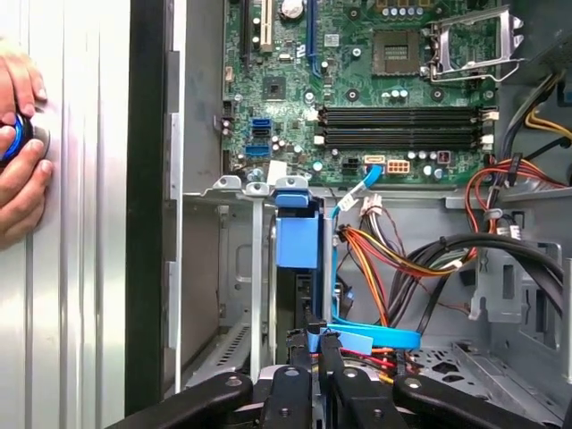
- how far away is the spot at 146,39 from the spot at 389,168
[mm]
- around 215 mm
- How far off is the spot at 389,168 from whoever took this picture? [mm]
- around 311 mm
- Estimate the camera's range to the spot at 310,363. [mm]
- around 136 mm
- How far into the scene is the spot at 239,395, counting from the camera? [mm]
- around 102 mm
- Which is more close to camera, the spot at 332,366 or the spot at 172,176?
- the spot at 332,366
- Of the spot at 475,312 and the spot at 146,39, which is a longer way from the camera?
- the spot at 475,312
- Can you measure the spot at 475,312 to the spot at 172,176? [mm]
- around 242 mm
